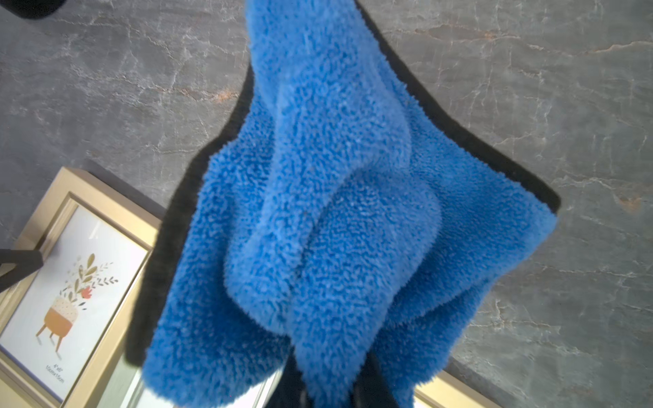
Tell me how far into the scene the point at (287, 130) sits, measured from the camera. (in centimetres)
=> 6.2 centimetres from the camera.
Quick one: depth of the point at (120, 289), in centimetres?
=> The point at (120, 289) sits about 21.1 centimetres away.
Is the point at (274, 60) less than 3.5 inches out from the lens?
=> Yes.
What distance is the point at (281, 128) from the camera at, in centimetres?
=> I'd estimate 6.3 centimetres.
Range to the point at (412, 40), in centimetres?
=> The depth is 23.3 centimetres.
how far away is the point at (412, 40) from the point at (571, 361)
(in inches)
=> Roughly 11.7 inches in a straight line.
